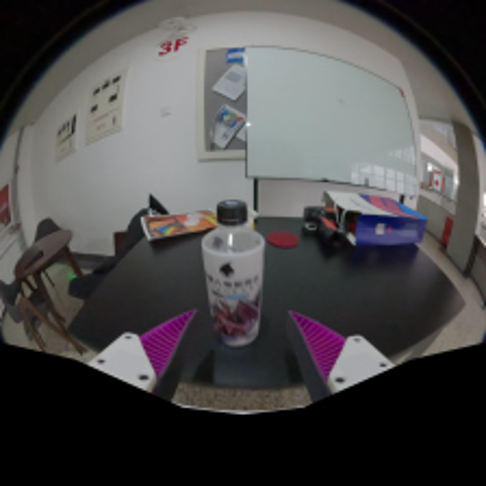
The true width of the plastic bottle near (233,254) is 5.5 cm.
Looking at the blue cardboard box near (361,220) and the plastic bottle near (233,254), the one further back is the blue cardboard box.
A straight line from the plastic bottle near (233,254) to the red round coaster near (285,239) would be 37.8 cm long.
